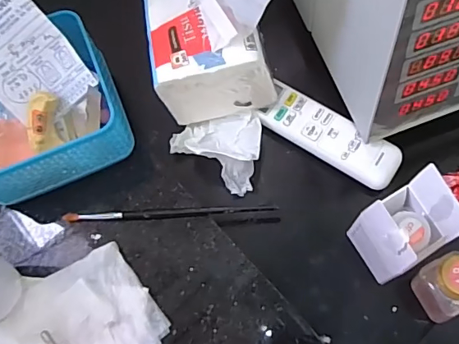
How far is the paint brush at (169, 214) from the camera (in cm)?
40.5
